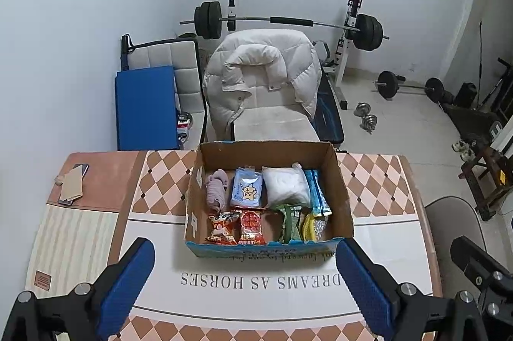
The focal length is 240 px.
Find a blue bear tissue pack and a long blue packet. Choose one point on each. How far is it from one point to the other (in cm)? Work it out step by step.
Blue bear tissue pack: at (248, 192), depth ~ 54.7 cm
Long blue packet: at (316, 192), depth ~ 52.1 cm
Difference in the image plane ~ 15.5 cm
Depth difference = 54.7 - 52.1 = 2.6 cm
Distance = sqrt(difference in the image plane**2 + depth difference**2) = sqrt(15.5**2 + 2.6**2) = 15.7 cm
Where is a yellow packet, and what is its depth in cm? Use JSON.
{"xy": [310, 228], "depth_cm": 47.8}
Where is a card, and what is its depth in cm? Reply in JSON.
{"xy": [71, 184], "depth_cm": 59.2}
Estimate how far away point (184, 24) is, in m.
1.64
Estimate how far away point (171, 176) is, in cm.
61.9
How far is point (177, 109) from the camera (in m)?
1.16
